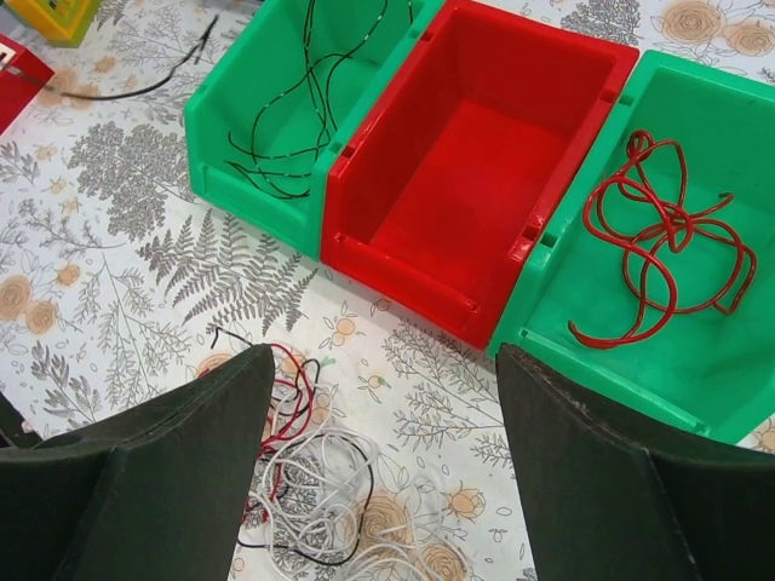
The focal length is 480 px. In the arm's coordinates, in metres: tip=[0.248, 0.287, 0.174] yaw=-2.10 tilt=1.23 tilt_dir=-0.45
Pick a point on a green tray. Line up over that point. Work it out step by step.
Green tray: at (700, 378)
Where the gripper would land: (442, 413)
Error right in the image ≈ 0.146 m
Error up in the image ≈ 0.015 m
Image right, in the arm's axes = (cos(yaw), sin(yaw)) = (cos(-2.10), sin(-2.10)) = (-0.505, -0.863)
Image up, in the arm's axes = (-sin(yaw), cos(yaw)) = (0.863, -0.505)
Move = error right × image right + error up × image up = 0.146 × (-0.505, -0.863) + 0.015 × (0.863, -0.505) = (-0.061, -0.134) m
New position = tip + move = (0.248, 0.287) + (-0.061, -0.134) = (0.187, 0.153) m
Length of the move = √((-0.061)² + (-0.134)²) = 0.147 m
Already lined up (within 0.02 m)? 0.147 ≥ 0.02, so no
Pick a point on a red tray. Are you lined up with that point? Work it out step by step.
Red tray: at (448, 184)
Where the gripper would land: (442, 413)
Error right in the image ≈ 0.011 m
Error up in the image ≈ 0.158 m
Image right, in the arm's axes = (cos(yaw), sin(yaw)) = (cos(-2.10), sin(-2.10)) = (-0.505, -0.863)
Image up, in the arm's axes = (-sin(yaw), cos(yaw)) = (0.863, -0.505)
Move = error right × image right + error up × image up = 0.011 × (-0.505, -0.863) + 0.158 × (0.863, -0.505) = (0.131, -0.089) m
New position = tip + move = (0.248, 0.287) + (0.131, -0.089) = (0.379, 0.198) m
Length of the move = √(0.131² + (-0.089)²) = 0.158 m
Lined up (within 0.02 m)? 0.158 ≥ 0.02, so no
